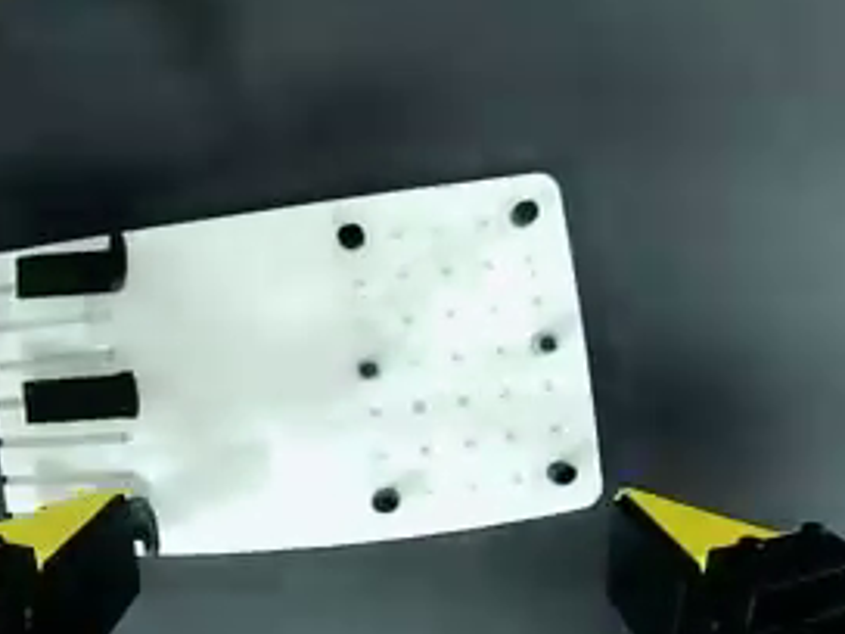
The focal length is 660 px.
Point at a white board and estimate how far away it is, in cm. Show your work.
Location: (374, 390)
Endpoints: (267, 213), (312, 546)
Apparent size = sqrt((312 - 267)^2 + (546 - 213)^2) = 336 px
Actual size: about 15.7 cm
Depth = focal length * actual size / apparent size = 660 * 15.7 / 336 = 30.8 cm
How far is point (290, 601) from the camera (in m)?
0.285
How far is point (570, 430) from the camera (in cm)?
29.0
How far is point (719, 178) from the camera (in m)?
0.313
